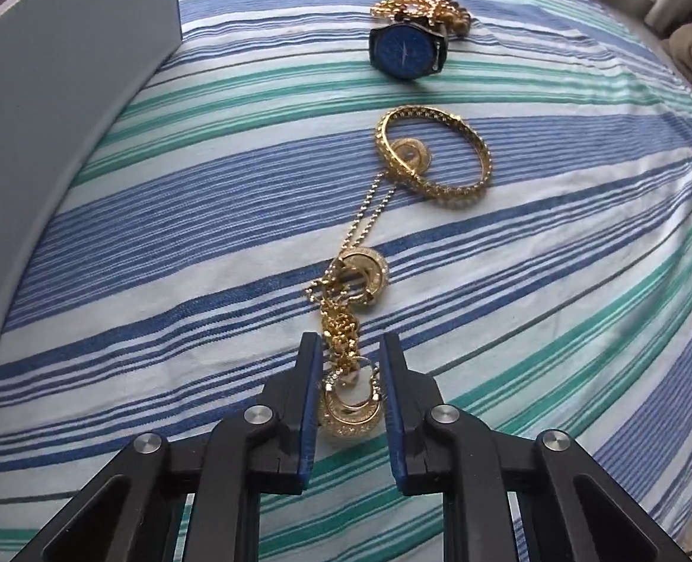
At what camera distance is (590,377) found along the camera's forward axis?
14.9 centimetres

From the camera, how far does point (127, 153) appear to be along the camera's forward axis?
0.509 ft

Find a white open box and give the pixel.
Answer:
(13, 108)

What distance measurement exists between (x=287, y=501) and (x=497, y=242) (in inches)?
5.83

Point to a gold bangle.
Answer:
(437, 158)

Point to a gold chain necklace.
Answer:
[351, 327]

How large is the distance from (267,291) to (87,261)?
0.084 m

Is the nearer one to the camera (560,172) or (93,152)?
(93,152)

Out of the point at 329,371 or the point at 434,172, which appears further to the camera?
the point at 434,172

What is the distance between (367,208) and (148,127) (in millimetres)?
126

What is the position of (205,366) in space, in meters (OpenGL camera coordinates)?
(-0.052, -0.032, -0.126)

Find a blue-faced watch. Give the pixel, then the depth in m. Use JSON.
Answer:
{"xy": [406, 47], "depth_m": 0.189}

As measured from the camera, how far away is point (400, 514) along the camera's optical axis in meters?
0.116

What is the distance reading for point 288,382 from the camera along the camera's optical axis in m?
0.096

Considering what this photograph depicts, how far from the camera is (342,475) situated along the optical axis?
11.9 centimetres

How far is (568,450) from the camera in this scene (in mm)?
65

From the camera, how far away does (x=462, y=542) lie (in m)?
0.048

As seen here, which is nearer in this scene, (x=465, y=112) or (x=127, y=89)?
(x=127, y=89)

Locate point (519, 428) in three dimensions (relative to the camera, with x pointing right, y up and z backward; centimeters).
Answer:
(7.3, -6.5, -13.5)

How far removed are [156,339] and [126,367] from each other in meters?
0.017

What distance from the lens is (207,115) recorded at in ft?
0.565
